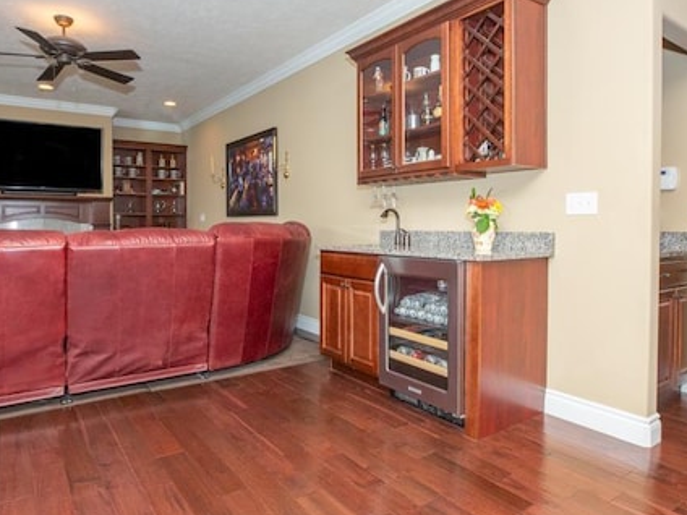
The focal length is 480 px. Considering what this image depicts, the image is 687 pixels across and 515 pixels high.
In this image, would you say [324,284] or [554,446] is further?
[324,284]

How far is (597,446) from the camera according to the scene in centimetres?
250

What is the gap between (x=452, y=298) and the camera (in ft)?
8.43

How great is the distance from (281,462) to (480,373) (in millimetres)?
1077

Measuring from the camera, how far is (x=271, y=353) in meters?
3.94

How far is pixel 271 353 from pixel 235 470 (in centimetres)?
177

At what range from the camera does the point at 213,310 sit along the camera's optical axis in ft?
11.0

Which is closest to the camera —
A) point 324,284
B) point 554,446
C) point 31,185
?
point 554,446

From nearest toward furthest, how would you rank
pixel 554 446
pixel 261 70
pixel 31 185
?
1. pixel 554 446
2. pixel 261 70
3. pixel 31 185

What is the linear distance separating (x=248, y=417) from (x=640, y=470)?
1921 millimetres

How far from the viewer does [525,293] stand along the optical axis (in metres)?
2.76

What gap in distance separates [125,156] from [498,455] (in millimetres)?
7318

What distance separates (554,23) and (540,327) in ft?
5.76

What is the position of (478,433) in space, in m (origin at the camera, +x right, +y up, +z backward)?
(0.68, -0.89, -2.54)

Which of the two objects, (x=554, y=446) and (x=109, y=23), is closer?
(x=554, y=446)

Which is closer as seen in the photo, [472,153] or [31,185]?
[472,153]

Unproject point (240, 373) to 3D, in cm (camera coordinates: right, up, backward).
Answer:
(-76, -84, -355)

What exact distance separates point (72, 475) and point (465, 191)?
109 inches

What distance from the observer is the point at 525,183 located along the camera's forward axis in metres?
2.98

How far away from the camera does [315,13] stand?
389cm

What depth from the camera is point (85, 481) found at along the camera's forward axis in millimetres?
2047

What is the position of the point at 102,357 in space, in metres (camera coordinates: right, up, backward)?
(-1.51, -0.62, -2.99)

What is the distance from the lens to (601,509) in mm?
1951
